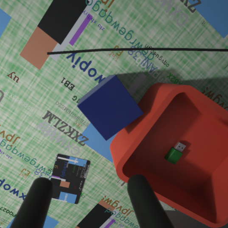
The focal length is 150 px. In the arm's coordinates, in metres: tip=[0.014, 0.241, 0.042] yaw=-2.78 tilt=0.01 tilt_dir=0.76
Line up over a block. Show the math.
Block: pixel (109, 107)
Spot straight below the gripper: (89, 120)
Error right in the image ≈ 0.022 m
Error up in the image ≈ 0.031 m
Image right, in the arm's axes = (cos(yaw), sin(yaw)) = (cos(-2.78), sin(-2.78)) = (-0.935, -0.354)
Image up, in the arm's axes = (-sin(yaw), cos(yaw)) = (0.354, -0.935)
Move = error right × image right + error up × image up = 0.022 × (-0.935, -0.354) + 0.031 × (0.354, -0.935) = (-0.010, -0.037) m
Target = tip + move = (0.014, 0.241) + (-0.010, -0.037) = (0.004, 0.204) m
Length of the move = √((-0.010)² + (-0.037)²) = 0.038 m
Lined up before moving (within 0.02 m)? 0.038 ≥ 0.02, so no
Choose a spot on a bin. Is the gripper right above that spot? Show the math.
Bin: pixel (202, 161)
Spot straight below the gripper: (89, 120)
Error right in the image ≈ 0.178 m
Error up in the image ≈ -0.069 m
Image right, in the arm's axes = (cos(yaw), sin(yaw)) = (cos(-2.78), sin(-2.78)) = (-0.935, -0.354)
Image up, in the arm's axes = (-sin(yaw), cos(yaw)) = (0.354, -0.935)
Move = error right × image right + error up × image up = 0.178 × (-0.935, -0.354) + (-0.069) × (0.354, -0.935) = (-0.191, 0.002) m
Target = tip + move = (0.014, 0.241) + (-0.191, 0.002) = (-0.177, 0.243) m
Length of the move = √((-0.191)² + 0.002²) = 0.191 m
Lined up (within 0.02 m)? 0.191 ≥ 0.02, so no
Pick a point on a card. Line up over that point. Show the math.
Card: pixel (68, 178)
Spot straight below the gripper: (89, 120)
Error right in the image ≈ -0.035 m
Error up in the image ≈ -0.096 m
Image right, in the arm's axes = (cos(yaw), sin(yaw)) = (cos(-2.78), sin(-2.78)) = (-0.935, -0.354)
Image up, in the arm's axes = (-sin(yaw), cos(yaw)) = (0.354, -0.935)
Move = error right × image right + error up × image up = -0.035 × (-0.935, -0.354) + (-0.096) × (0.354, -0.935) = (-0.001, 0.102) m
Target = tip + move = (0.014, 0.241) + (-0.001, 0.102) = (0.013, 0.343) m
Length of the move = √((-0.001)² + 0.102²) = 0.102 m
Lined up before moving (within 0.02 m)? 0.102 ≥ 0.02, so no
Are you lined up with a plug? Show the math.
Plug: pixel (174, 153)
Spot straight below the gripper: (89, 120)
Error right in the image ≈ 0.125 m
Error up in the image ≈ -0.048 m
Image right, in the arm's axes = (cos(yaw), sin(yaw)) = (cos(-2.78), sin(-2.78)) = (-0.935, -0.354)
Image up, in the arm's axes = (-sin(yaw), cos(yaw)) = (0.354, -0.935)
Move = error right × image right + error up × image up = 0.125 × (-0.935, -0.354) + (-0.048) × (0.354, -0.935) = (-0.134, 0.001) m
Target = tip + move = (0.014, 0.241) + (-0.134, 0.001) = (-0.120, 0.242) m
Length of the move = √((-0.134)² + 0.001²) = 0.134 m
Lined up (within 0.02 m)? 0.134 ≥ 0.02, so no
